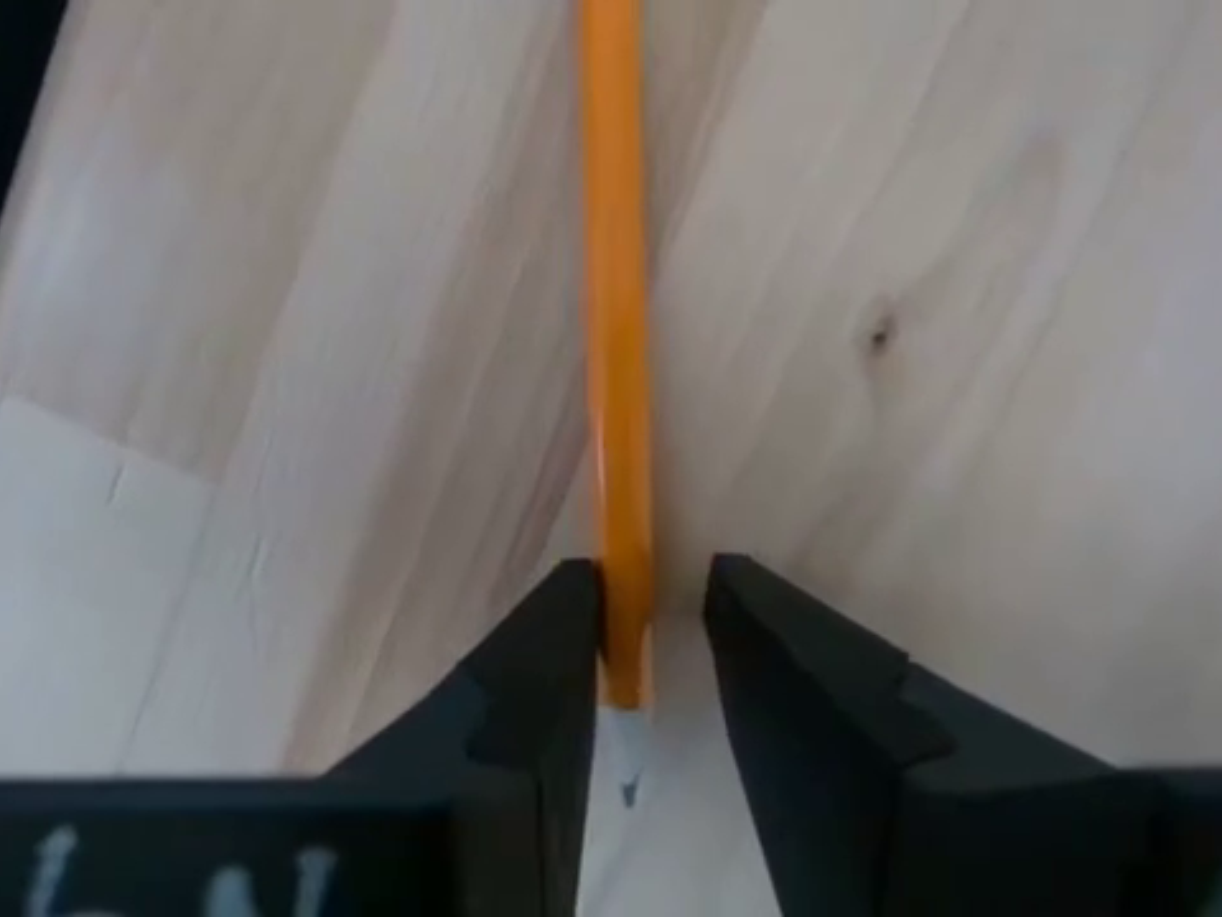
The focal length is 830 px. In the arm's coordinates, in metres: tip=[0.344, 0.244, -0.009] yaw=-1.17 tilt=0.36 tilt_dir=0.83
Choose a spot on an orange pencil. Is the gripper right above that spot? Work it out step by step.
Orange pencil: pixel (609, 342)
Where the gripper would land: (659, 603)
Error right in the picture: about -0.005 m
Error up in the picture: about 0.034 m
Picture right, in the arm's axes = (cos(yaw), sin(yaw)) = (cos(-1.17), sin(-1.17)) = (0.390, -0.921)
Picture up, in the arm's axes = (-sin(yaw), cos(yaw)) = (0.921, 0.390)
Move = error right * picture right + error up * picture up = -0.005 * (0.390, -0.921) + 0.034 * (0.921, 0.390) = (0.029, 0.018) m
Target = tip + move = (0.344, 0.244) + (0.029, 0.018) = (0.373, 0.262) m
Distance to move = sqrt(0.029^2 + 0.018^2) = 0.034 m
Lined up (within 0.02 m)? 0.034 >= 0.02, so no
